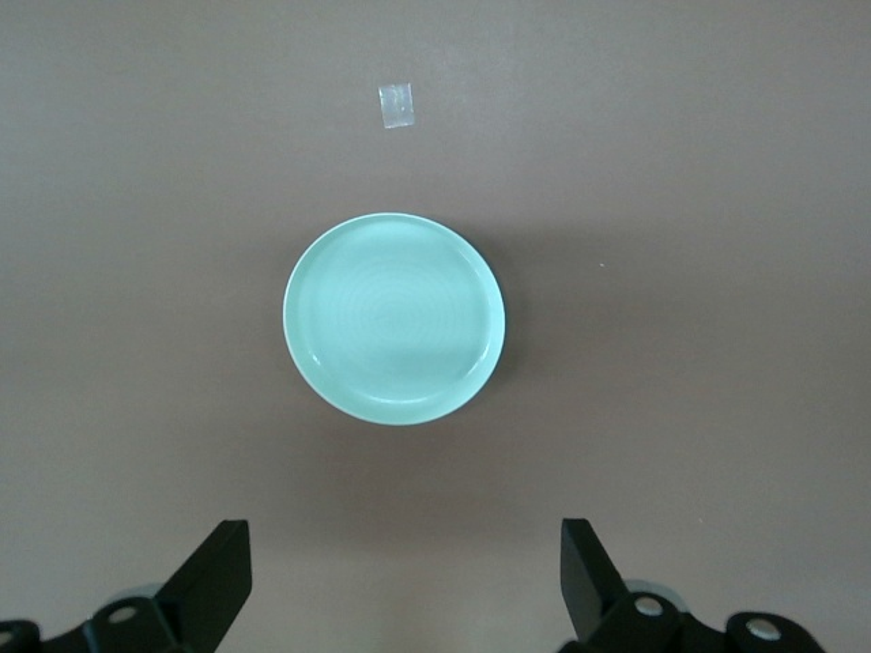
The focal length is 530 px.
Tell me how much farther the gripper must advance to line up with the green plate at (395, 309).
Close to 29.2cm.

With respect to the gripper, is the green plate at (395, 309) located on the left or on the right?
That's left.

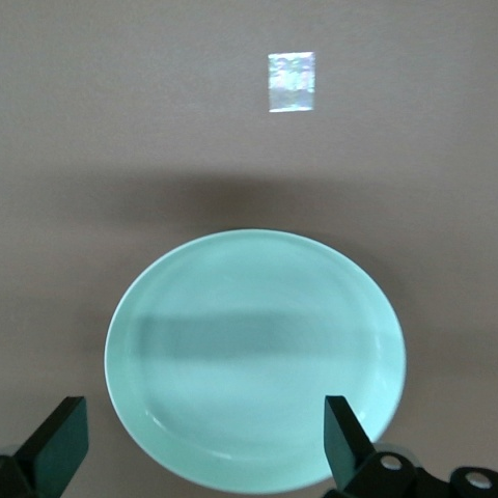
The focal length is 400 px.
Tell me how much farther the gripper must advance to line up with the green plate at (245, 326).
Close to 9.4cm.

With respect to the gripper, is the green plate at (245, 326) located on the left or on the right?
That's right.

